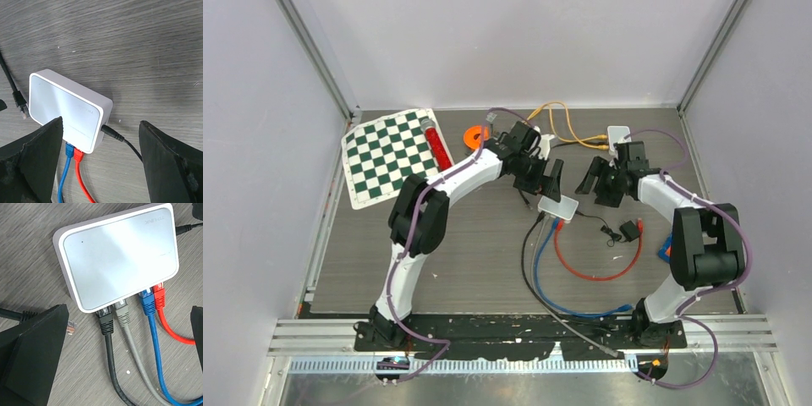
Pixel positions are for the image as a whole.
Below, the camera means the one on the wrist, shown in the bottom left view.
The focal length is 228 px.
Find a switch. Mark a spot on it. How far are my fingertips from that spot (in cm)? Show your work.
Where the fingertips would meet: at (127, 308), depth ≈ 14.9 cm
Switch: at (117, 256), depth ≈ 18.4 cm
Forward = object depth − fingertip depth = 18.4 − 14.9 = 3.5 cm
Right of the fingertips ≈ -0.9 cm
Down from the fingertips ≈ -3.8 cm
Total distance = √(forward² + right² + down²) = √(3.5² + (-0.9)² + (-3.8)²) = 5.2 cm
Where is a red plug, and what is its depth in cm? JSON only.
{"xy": [160, 295], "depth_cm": 23.0}
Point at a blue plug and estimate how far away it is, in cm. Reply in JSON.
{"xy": [147, 302], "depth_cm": 22.3}
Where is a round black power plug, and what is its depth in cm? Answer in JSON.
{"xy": [185, 228], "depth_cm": 22.3}
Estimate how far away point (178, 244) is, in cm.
24.1
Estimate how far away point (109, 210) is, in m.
0.193
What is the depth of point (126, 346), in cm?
24.7
